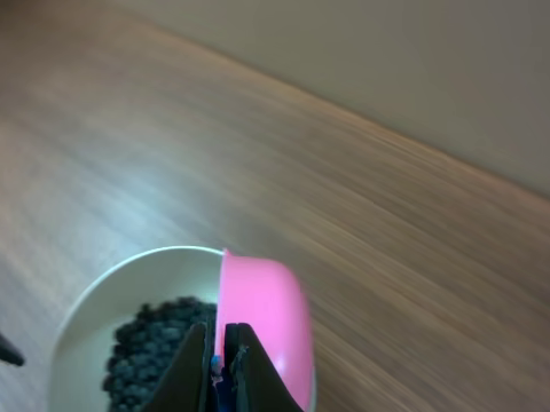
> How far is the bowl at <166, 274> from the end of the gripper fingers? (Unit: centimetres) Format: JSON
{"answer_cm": 20.0}
